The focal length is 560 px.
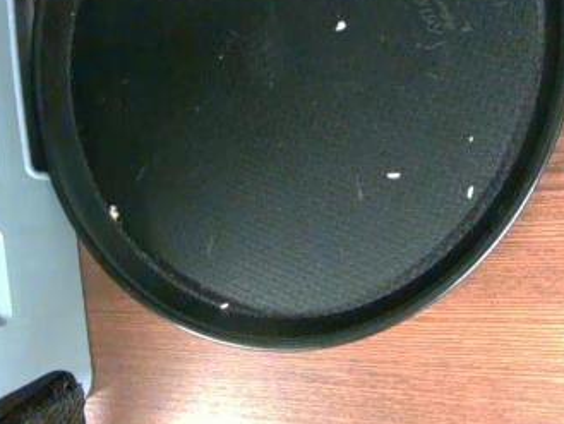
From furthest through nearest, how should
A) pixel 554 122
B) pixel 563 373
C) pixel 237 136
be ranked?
pixel 237 136 > pixel 563 373 > pixel 554 122

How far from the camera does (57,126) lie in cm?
42.6

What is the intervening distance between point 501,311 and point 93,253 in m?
0.28

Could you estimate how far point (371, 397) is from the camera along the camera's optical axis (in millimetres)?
339

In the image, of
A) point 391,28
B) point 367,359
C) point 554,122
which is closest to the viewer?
point 554,122

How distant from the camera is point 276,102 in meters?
0.35

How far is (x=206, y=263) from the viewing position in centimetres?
38.4

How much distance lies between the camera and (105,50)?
41.5 centimetres

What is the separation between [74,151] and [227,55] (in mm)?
143

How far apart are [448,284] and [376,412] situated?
0.10 metres

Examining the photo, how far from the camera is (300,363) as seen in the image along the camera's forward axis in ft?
1.18

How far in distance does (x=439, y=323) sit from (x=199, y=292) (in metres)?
0.16

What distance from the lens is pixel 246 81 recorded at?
36.3 cm

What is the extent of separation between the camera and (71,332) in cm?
44.2

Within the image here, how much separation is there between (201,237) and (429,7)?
20.7 cm

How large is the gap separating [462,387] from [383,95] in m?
0.17

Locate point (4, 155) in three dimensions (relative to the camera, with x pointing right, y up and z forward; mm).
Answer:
(-191, 40, 407)

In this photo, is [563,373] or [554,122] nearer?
[554,122]

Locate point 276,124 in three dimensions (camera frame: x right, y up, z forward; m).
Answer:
(-0.002, 0.055, 0.355)

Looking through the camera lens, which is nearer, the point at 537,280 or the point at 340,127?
the point at 537,280

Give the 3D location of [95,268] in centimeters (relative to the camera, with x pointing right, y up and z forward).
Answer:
(-13.9, -4.2, 43.7)

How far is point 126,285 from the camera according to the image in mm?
399

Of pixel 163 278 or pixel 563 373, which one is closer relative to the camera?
pixel 563 373
